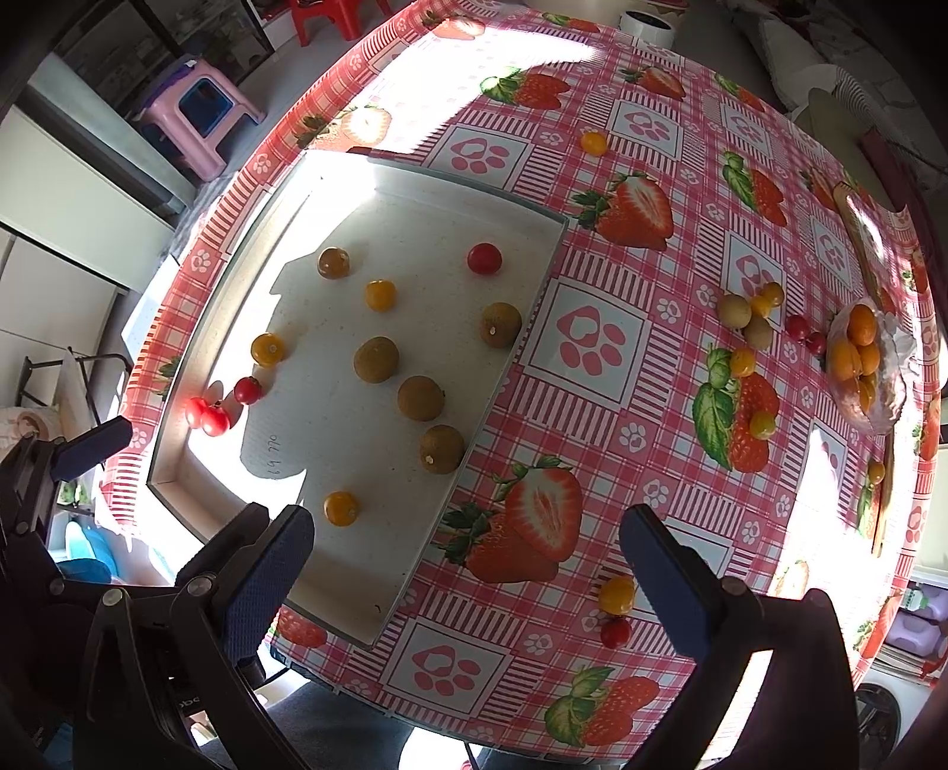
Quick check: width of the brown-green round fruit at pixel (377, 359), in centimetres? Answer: 2.8cm
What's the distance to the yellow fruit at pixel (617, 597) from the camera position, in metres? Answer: 0.190m
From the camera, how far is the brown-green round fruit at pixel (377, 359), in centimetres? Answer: 20.6cm
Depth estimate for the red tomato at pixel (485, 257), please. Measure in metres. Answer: 0.215m
